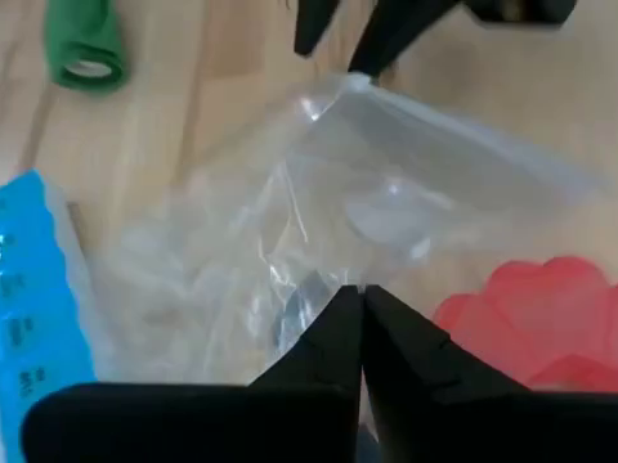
<question>As seen in the photo, which lies farther from the camera: the point at (256, 139) or the point at (169, 341)?</question>
<answer>point at (256, 139)</answer>
<question>What depth would a depth sensor at the camera report for the point at (370, 255) in centimetres? Leave out the unit.</question>
<answer>21.4</answer>
<question>the camera and the point at (368, 181) less than 10 cm apart? (yes/no)</question>
<answer>no</answer>
<question>I'd like the distance from the camera to the point at (559, 268). Measure in centimetres. Leave out the unit.</question>
<answer>16.2</answer>
<question>distance from camera to the point at (429, 281) in centimetres? Leave out the unit.</question>
<answer>20.3</answer>
